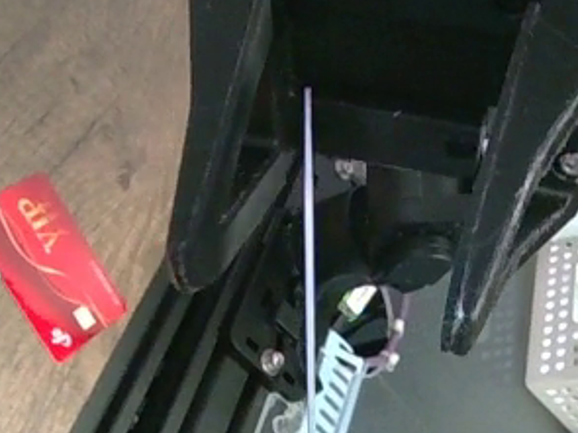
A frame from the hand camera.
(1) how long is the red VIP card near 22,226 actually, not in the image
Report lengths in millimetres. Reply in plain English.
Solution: Roughly 83 millimeters.
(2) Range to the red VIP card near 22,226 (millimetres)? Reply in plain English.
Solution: The red VIP card near 22,226 sits about 378 millimeters away.
